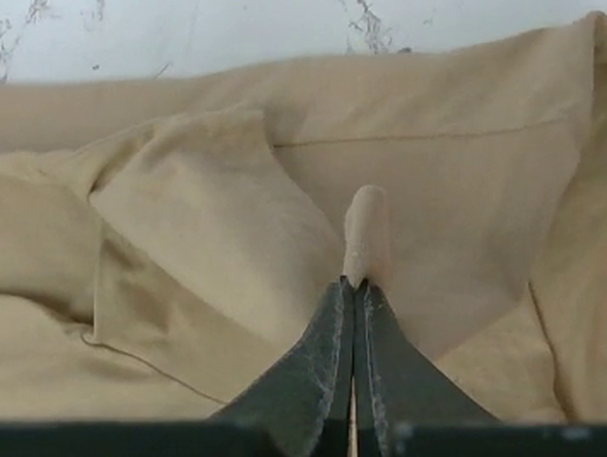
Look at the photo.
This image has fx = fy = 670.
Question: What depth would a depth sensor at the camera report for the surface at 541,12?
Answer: 279 millimetres

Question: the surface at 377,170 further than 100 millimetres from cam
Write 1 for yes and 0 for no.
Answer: 1

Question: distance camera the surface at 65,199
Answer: 350 millimetres

